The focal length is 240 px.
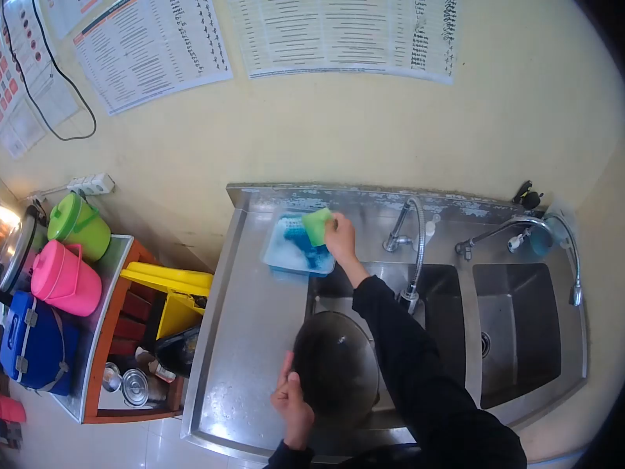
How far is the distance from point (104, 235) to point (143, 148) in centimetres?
40.1

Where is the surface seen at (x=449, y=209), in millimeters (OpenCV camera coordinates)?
(515, -92, 791)

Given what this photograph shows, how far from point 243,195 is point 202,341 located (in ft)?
1.52

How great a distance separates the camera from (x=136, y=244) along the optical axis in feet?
2.52

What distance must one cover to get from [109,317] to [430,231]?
1.08m

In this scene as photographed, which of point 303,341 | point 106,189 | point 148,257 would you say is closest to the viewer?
point 303,341

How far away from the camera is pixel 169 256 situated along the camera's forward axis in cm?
116.6

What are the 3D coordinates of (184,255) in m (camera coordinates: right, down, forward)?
(-0.672, 0.112, 1.143)

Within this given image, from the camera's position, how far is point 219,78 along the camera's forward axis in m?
0.41

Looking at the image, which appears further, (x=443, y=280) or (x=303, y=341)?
(x=443, y=280)

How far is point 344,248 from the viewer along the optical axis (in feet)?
1.57

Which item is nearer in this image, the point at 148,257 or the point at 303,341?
the point at 303,341

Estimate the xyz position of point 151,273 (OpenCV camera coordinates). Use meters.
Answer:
(-0.483, 0.122, 0.606)

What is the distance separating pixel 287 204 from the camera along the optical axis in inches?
28.91

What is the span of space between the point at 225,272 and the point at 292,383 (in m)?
0.40

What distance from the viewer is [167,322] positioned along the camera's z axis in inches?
34.03

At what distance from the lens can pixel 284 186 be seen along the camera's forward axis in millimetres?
674

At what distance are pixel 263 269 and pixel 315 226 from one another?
0.21m

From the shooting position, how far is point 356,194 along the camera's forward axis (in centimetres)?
66.7

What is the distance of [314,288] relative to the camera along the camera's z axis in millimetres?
836

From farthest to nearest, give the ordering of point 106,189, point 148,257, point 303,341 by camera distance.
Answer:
1. point 148,257
2. point 106,189
3. point 303,341

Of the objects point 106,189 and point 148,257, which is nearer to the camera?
point 106,189

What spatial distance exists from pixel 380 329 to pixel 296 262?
309 mm
